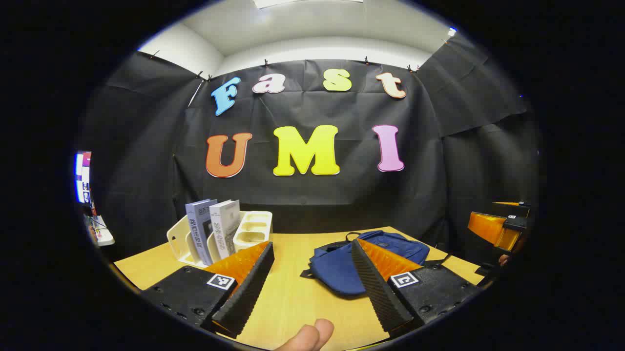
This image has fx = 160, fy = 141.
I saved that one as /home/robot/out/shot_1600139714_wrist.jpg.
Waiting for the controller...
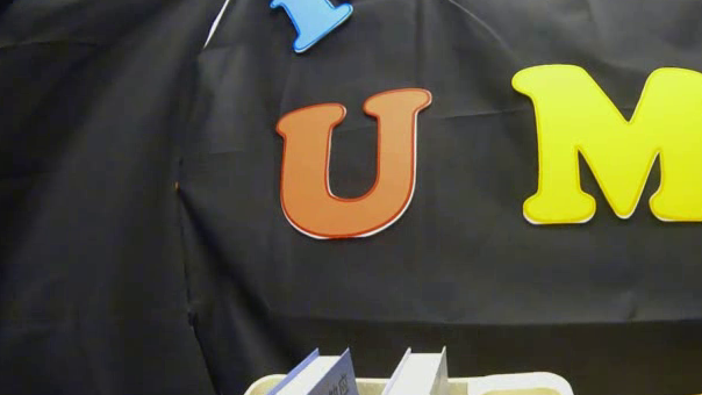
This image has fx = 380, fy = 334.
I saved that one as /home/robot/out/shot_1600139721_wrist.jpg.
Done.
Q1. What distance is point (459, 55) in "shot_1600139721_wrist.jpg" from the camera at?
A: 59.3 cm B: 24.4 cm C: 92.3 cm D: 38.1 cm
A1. A

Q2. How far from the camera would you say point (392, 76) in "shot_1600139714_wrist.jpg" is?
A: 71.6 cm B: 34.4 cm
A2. A

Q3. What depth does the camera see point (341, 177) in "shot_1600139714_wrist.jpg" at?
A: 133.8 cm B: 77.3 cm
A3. B

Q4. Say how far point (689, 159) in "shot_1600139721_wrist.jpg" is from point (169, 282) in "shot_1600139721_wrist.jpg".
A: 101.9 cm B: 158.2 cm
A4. A

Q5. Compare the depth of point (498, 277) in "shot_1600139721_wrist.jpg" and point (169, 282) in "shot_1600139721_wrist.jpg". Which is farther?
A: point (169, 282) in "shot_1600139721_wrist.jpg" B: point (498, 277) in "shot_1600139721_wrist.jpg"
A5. A

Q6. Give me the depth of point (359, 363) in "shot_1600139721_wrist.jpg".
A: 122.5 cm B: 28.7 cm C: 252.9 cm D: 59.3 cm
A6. D

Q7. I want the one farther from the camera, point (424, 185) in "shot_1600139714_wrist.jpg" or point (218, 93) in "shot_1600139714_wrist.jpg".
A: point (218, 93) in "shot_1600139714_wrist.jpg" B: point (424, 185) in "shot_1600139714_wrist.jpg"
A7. A

